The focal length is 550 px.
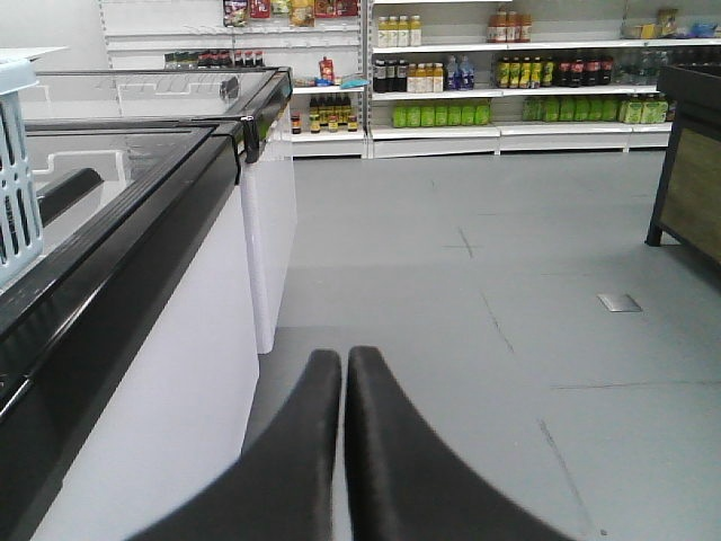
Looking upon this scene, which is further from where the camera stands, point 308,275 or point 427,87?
point 427,87

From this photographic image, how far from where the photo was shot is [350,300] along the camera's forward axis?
204.3 centimetres

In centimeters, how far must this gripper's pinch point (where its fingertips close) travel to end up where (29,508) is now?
26.8

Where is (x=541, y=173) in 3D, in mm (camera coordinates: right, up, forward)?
(1195, 448, 3434)

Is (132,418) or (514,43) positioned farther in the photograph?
(514,43)

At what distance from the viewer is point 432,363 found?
1.680 metres

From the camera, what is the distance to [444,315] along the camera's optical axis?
1.936m

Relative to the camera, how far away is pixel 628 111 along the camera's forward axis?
12.535 ft

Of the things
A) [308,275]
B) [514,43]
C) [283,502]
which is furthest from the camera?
[514,43]

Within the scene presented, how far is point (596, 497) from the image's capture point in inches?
48.40

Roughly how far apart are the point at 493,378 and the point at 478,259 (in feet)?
2.631

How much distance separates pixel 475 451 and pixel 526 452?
12.1cm

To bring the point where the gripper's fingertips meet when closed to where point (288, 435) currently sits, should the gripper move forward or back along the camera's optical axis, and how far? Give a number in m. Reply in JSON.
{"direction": "back", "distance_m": 0.040}

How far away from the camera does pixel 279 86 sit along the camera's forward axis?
1.413 m

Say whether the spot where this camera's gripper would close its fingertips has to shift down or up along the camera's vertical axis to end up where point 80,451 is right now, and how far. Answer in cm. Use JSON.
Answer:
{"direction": "down", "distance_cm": 10.9}

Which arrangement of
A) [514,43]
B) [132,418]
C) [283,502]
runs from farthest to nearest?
[514,43], [132,418], [283,502]

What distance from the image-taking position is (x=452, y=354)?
172.1cm

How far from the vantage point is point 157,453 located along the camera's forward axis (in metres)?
0.535

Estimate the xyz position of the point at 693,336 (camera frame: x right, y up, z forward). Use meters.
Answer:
(1.104, -0.289, 1.786)

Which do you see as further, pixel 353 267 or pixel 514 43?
pixel 514 43

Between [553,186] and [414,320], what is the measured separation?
170.9 centimetres

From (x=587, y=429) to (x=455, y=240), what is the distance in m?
1.212

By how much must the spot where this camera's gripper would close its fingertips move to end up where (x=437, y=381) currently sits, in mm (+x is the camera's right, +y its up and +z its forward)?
(261, -361, 1484)

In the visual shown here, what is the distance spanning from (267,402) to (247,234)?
0.655 m

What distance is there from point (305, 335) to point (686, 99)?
63.89 inches

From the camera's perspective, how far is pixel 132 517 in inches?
18.48

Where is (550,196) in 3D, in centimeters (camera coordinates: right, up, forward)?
(111.1, 26.9, 305.2)
